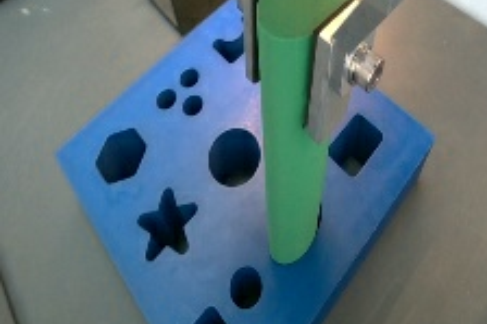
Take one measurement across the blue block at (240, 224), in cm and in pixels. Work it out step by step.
Real span ≈ 23.6 cm
Endpoints: (91, 123), (338, 290)
Span in the image = √((338 − 91)² + (290 − 123)²) = 298 px
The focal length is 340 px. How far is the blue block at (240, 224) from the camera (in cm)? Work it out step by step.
Distance from the camera = focal length × real span / span in the image = 340 × 23.6 / 298 = 26.9 cm
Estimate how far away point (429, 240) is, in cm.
29.2
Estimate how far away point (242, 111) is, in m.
0.299
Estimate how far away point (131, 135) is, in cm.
30.5
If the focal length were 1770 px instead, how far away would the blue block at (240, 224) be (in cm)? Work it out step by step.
Distance from the camera = focal length × real span / span in the image = 1770 × 23.6 / 298 = 140.2 cm
